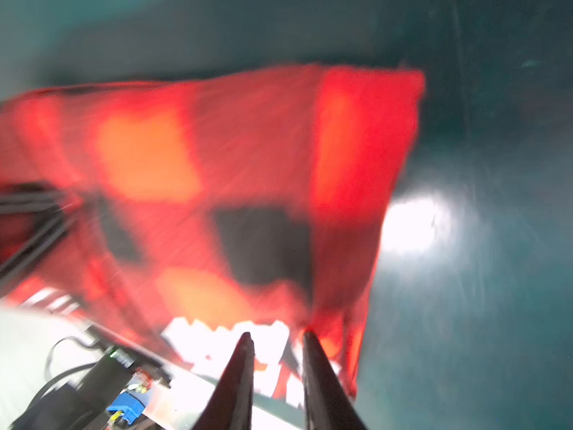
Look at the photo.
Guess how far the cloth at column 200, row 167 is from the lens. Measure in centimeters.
10.1 centimeters, roughly.
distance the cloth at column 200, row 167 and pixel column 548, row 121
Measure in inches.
That's roughly 4.7 inches.
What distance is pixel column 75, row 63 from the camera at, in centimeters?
Pixel column 75, row 63 sits about 13.2 centimeters away.
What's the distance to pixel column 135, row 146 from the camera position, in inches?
That's 4.1 inches.
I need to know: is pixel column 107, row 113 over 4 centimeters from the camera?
yes
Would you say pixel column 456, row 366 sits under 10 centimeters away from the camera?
no
